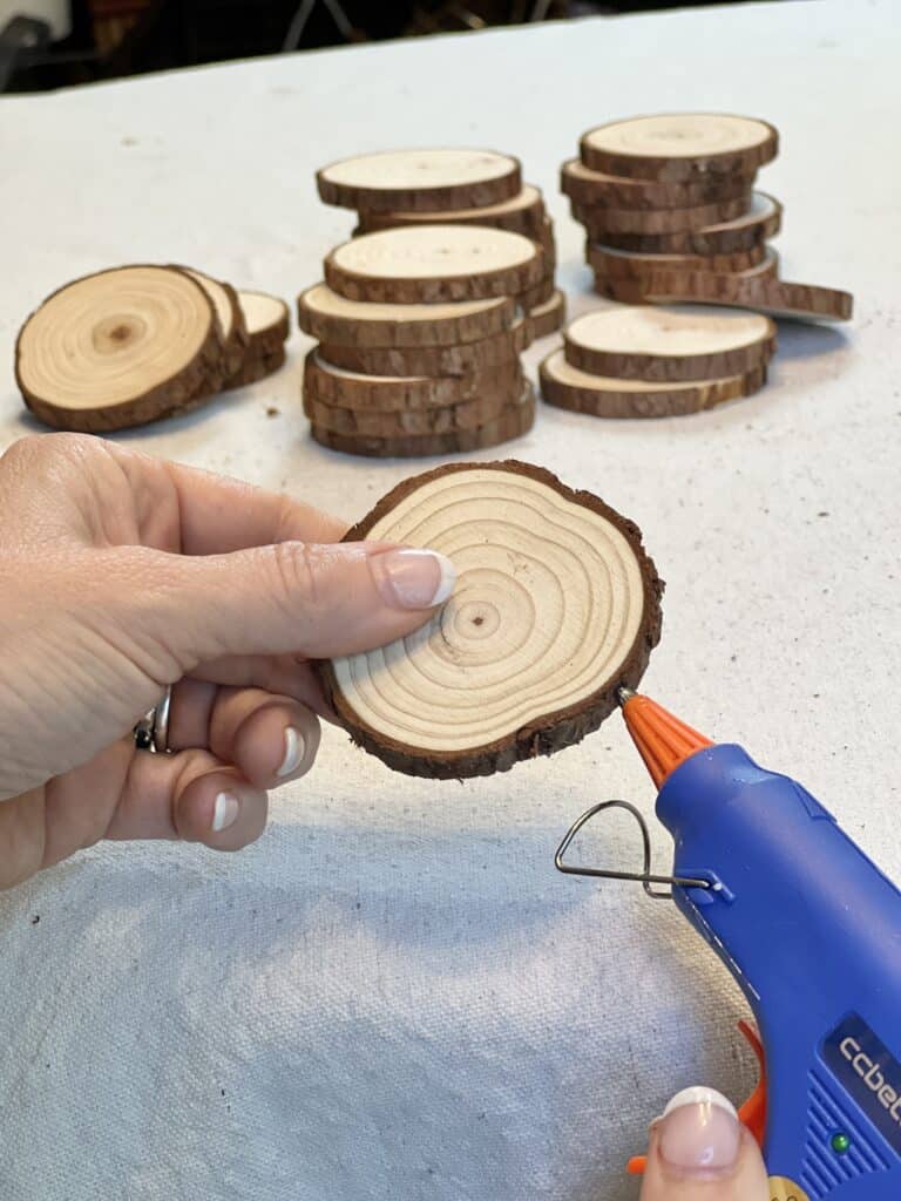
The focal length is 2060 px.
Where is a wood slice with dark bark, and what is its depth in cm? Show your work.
Pixel: (502, 624)
Edges: (394, 768), (598, 497)
Span in pixels = √((598 - 394)² + (768 - 497)²) = 339 px
Physical span ≈ 6.3 cm
Depth = focal length × physical span / span in pixels = 2060 × 6.3 / 339 = 38.3 cm
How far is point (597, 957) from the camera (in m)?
0.378
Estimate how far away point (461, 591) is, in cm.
38.9
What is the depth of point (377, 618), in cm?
37.1
